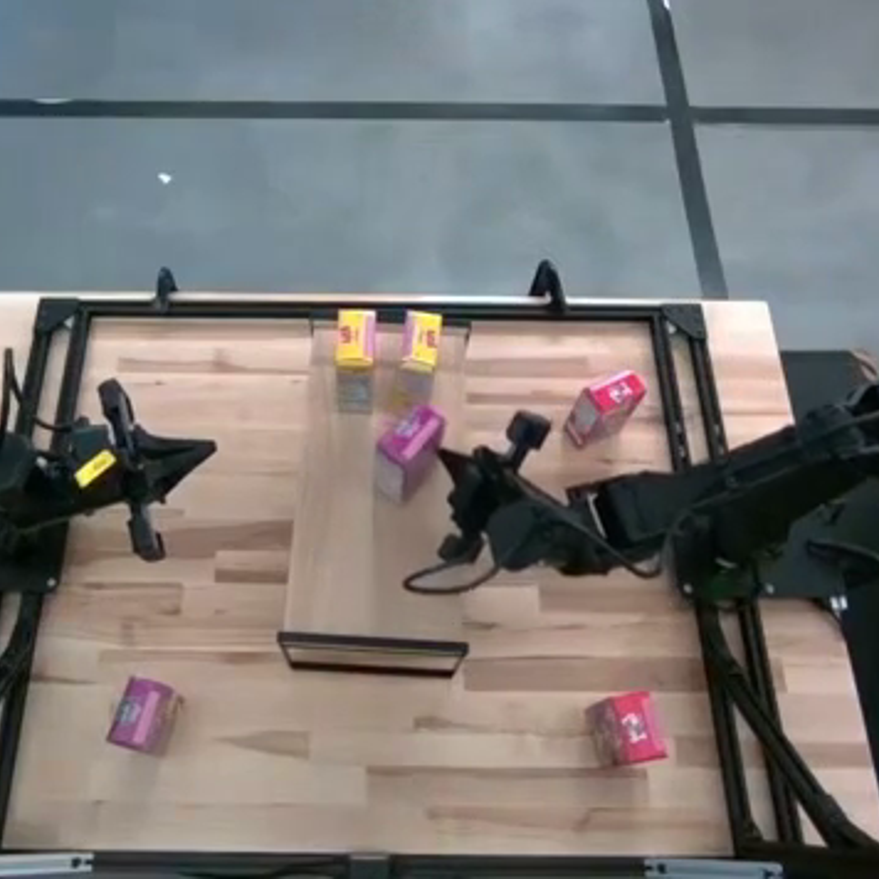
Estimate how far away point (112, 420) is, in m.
0.792
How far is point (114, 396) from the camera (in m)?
0.774
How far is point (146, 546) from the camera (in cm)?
72.3
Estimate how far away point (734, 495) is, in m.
0.693
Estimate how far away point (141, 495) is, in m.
0.751
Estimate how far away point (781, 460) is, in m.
0.678
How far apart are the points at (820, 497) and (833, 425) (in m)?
0.159
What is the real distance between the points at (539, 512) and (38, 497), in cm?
46.7
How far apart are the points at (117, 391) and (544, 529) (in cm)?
42.9
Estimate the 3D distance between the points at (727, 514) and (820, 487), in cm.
13.0
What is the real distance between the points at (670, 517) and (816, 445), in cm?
13.2
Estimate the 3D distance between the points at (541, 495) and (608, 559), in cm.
10.5
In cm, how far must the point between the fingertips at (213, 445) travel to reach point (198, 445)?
1.5
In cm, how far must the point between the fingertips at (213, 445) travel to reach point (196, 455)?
2.1
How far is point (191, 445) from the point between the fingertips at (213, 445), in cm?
2.2
